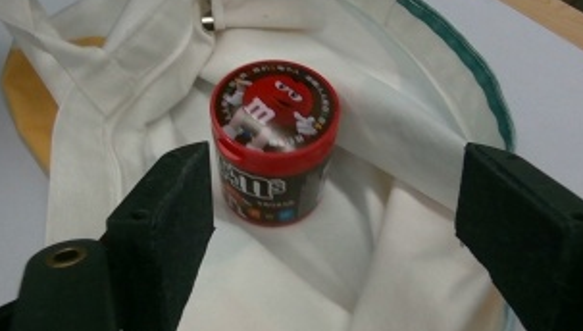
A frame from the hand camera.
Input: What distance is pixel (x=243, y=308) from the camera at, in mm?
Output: 188 mm
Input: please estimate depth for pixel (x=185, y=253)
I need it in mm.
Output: 85 mm
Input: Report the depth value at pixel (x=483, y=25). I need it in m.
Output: 0.369 m
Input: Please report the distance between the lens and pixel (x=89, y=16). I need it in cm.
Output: 27.6 cm
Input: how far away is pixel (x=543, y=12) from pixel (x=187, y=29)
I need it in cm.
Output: 37.1 cm
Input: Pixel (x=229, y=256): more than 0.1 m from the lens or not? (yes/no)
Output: yes
